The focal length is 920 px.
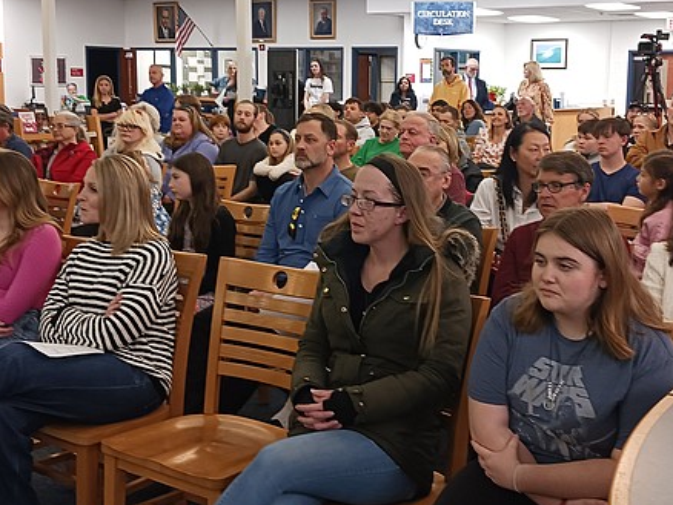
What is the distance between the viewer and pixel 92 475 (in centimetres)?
277

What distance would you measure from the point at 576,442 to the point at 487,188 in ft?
7.51

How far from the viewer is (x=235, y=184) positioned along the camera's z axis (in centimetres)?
630

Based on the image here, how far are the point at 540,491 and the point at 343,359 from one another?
704 mm

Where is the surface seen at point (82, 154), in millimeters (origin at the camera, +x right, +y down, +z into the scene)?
(-1672, -651, 6109)

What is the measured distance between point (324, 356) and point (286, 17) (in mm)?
14693

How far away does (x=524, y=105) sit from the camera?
8.61 metres

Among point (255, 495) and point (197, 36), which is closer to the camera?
point (255, 495)

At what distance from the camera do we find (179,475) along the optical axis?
2.46 meters

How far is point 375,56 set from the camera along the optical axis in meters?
16.0

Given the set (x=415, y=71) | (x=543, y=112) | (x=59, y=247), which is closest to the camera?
(x=59, y=247)

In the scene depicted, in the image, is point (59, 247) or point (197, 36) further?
point (197, 36)

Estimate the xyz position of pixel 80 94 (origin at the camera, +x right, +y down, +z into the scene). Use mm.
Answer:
(-4834, -3004, 17490)

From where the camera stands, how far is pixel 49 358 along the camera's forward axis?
2.76 meters

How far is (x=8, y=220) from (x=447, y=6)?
9.73 meters

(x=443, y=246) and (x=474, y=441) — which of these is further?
(x=443, y=246)

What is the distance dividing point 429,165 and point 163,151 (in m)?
3.83

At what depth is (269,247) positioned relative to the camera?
402 cm

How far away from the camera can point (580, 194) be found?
3.22m

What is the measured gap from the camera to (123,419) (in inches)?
112

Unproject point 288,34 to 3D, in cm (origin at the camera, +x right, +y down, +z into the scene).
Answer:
(-88, -397, 1657)

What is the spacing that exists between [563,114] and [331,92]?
4.45m

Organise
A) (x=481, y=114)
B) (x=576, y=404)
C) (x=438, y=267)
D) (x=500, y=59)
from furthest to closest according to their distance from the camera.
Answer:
1. (x=500, y=59)
2. (x=481, y=114)
3. (x=438, y=267)
4. (x=576, y=404)
